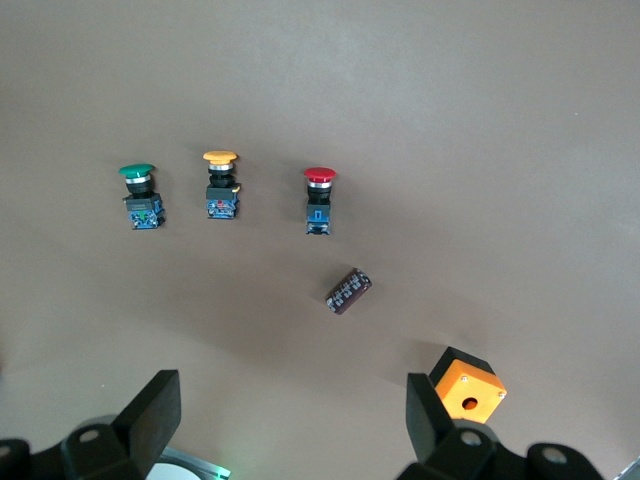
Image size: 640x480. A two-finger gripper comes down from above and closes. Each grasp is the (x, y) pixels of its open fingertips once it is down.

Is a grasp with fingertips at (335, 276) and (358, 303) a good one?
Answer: Yes

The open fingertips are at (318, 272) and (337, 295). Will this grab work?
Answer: No

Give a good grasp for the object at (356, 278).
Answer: [[335, 278], [360, 299]]

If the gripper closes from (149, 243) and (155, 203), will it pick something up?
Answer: No

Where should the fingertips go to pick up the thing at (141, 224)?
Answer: [[131, 161], [160, 227]]

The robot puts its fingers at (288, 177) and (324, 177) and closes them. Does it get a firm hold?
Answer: No

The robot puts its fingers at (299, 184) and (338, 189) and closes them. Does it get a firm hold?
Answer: Yes

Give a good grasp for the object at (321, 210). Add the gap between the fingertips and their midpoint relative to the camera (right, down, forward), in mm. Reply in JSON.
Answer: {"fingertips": [[299, 199], [338, 199]], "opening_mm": 49, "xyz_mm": [-4, -53, 489]}

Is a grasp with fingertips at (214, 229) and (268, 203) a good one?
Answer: No

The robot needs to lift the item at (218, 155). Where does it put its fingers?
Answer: [[202, 183], [248, 183]]

